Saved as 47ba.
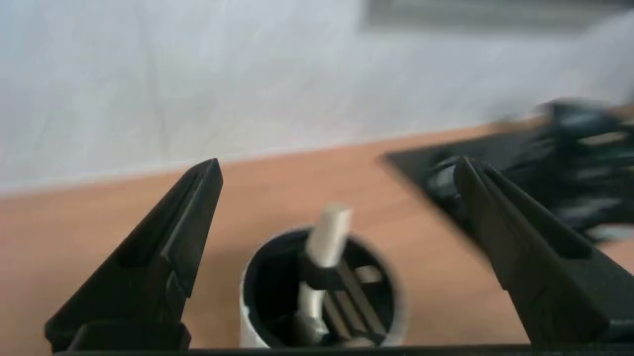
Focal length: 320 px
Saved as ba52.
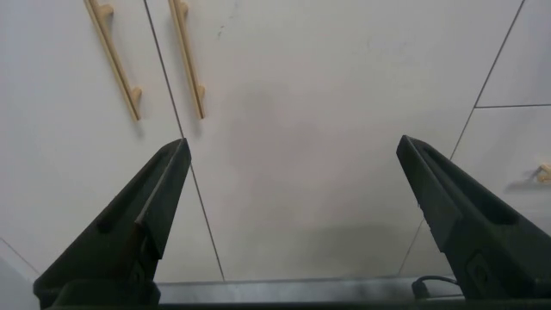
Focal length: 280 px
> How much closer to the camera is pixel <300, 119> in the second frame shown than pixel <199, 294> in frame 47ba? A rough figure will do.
11 centimeters
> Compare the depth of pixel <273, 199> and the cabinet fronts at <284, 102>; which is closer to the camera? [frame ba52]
The cabinet fronts at <284, 102>
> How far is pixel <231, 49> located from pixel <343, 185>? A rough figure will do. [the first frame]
38 centimeters
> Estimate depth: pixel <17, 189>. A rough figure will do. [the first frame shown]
60 centimeters
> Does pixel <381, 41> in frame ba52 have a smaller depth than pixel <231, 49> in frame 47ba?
Yes
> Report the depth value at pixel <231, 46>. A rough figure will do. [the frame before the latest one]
63 centimeters
